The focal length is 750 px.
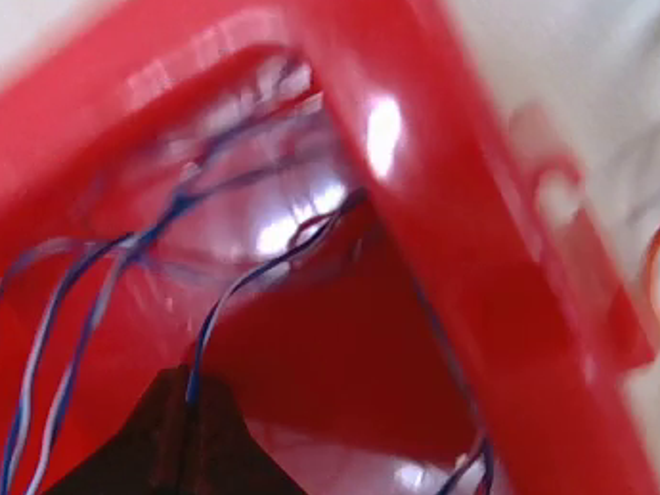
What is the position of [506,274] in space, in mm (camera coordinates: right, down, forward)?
(20, 3, 92)

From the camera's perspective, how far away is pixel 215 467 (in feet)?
0.297

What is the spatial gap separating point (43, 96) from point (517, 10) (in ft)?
0.243

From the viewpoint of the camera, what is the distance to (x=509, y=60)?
125 millimetres

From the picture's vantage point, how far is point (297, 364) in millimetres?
142

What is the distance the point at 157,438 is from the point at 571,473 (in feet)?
0.177

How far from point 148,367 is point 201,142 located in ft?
0.155

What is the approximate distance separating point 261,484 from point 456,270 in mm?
34

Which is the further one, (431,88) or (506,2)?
(506,2)

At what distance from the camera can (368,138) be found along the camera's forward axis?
9.0 cm

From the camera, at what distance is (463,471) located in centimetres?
14.0

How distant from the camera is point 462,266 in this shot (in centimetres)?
9.2

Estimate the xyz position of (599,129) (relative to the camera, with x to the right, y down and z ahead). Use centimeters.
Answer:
(4.1, -1.8, 12.5)

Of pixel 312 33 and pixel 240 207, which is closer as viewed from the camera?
pixel 312 33

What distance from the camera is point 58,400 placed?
5.86 inches

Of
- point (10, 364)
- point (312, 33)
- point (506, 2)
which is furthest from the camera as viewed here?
point (10, 364)

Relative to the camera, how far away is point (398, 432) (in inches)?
5.60

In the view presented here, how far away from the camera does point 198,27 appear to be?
0.287ft

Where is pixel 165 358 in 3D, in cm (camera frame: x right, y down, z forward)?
(-3.3, 2.2, 14.7)

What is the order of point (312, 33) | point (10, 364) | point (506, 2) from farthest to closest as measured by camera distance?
point (10, 364) → point (506, 2) → point (312, 33)

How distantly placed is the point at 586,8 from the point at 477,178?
47mm

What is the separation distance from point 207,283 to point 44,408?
0.046 m
